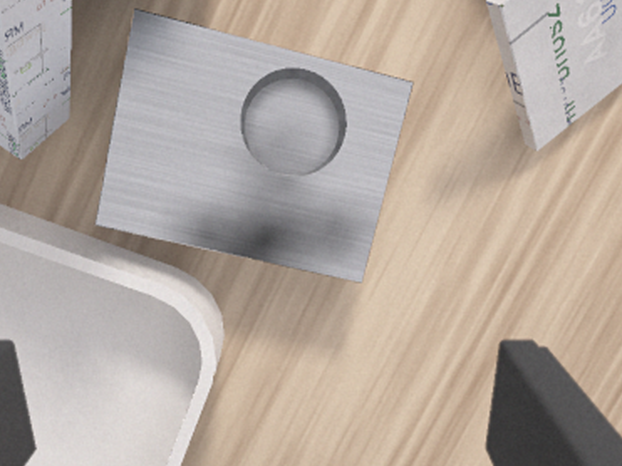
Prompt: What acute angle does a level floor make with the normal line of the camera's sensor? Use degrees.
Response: 81

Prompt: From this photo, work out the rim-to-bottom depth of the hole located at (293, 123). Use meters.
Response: 0.027

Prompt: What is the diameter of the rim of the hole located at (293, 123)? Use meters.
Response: 0.043

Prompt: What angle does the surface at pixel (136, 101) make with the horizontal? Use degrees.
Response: 0

